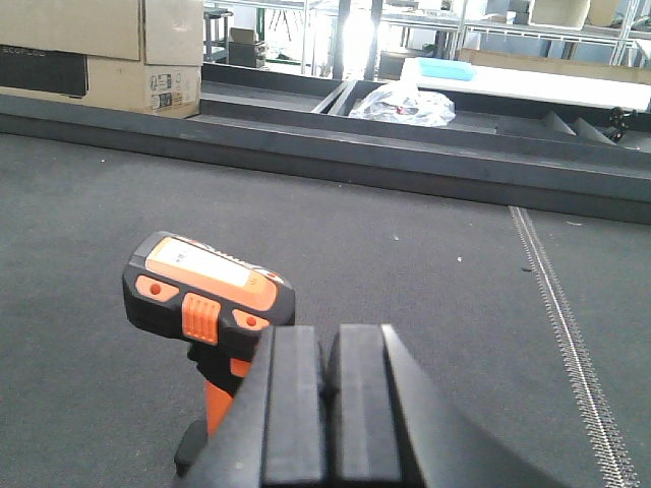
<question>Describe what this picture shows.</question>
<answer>An orange and black handheld device stands on a dark flat surface in front of dark gripper fingers, with a cardboard box, a plastic bag and shelving in the background.</answer>
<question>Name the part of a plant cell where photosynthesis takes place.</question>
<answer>the chloroplast</answer>
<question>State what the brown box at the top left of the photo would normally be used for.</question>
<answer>storing or shipping goods</answer>
<question>What's the depth to the spot located at x=407, y=264? Answer in centimeters.</question>
<answer>67.2 centimeters</answer>
<question>Camera-wise, point x=231, y=199 or point x=510, y=411, which is closer?</question>
<answer>point x=510, y=411</answer>
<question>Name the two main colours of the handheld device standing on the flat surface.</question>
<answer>orange and black</answer>
<question>What's the distance from my viewpoint to point x=62, y=351? Answer in centimeters.</question>
<answer>48.9 centimeters</answer>
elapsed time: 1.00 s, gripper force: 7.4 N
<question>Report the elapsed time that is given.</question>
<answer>1.00 s</answer>
